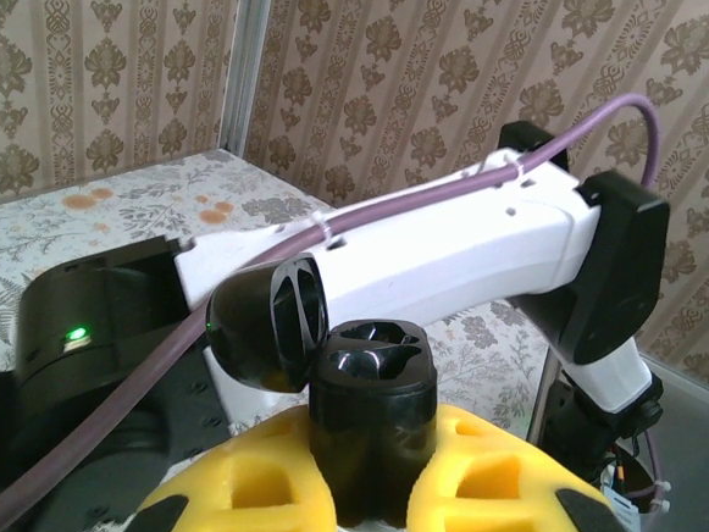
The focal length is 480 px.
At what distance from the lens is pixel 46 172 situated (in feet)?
2.273

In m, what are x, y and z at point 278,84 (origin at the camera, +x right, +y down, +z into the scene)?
(-0.146, -0.351, 0.918)

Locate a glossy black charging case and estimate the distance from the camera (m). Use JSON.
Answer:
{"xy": [370, 397], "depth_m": 0.066}

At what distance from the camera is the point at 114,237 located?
0.628 meters

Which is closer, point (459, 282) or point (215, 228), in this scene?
point (459, 282)

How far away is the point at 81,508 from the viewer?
153 mm

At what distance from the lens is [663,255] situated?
230mm

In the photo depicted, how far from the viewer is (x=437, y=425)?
79 millimetres

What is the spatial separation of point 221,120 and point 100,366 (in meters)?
0.913

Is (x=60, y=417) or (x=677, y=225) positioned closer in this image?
(x=60, y=417)

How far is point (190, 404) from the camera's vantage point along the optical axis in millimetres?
165

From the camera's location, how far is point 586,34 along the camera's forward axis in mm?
660

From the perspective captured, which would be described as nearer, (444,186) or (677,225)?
(444,186)

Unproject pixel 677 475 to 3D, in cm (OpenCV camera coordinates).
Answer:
(39.5, 25.5, 57.0)

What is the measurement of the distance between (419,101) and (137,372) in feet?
2.453

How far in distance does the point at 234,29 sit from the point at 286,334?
947mm

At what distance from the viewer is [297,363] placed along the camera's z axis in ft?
0.246

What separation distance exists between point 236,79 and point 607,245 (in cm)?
86.7
